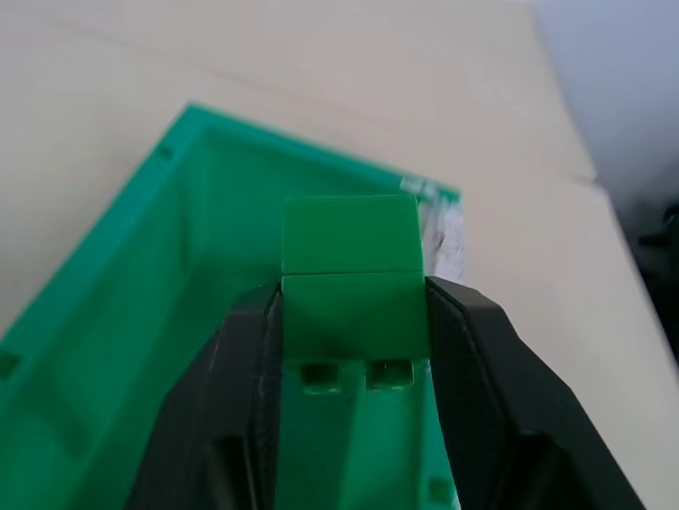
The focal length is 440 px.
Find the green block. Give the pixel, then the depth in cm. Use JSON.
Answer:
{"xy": [351, 273], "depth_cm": 9.6}

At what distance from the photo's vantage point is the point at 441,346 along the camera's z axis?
8.4cm

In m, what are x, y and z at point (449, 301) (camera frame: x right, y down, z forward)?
(0.020, 0.009, 0.083)

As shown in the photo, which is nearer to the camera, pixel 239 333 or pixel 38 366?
pixel 239 333

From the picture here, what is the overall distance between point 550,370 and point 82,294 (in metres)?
0.112

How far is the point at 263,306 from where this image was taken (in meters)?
0.082

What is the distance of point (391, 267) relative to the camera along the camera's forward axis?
0.096m

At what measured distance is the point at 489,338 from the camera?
0.225ft

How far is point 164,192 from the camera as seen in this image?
0.149 m

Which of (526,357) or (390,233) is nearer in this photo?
(526,357)

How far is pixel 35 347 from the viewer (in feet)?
0.345

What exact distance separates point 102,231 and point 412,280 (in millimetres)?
93

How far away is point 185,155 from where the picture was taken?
0.157 metres

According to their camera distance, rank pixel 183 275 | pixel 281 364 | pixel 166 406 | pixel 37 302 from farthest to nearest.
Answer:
pixel 183 275, pixel 37 302, pixel 281 364, pixel 166 406

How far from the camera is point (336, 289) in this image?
3.73 inches

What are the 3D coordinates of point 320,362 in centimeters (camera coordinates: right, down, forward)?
(-0.4, 2.2, 9.2)

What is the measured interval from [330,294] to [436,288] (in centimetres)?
2.2
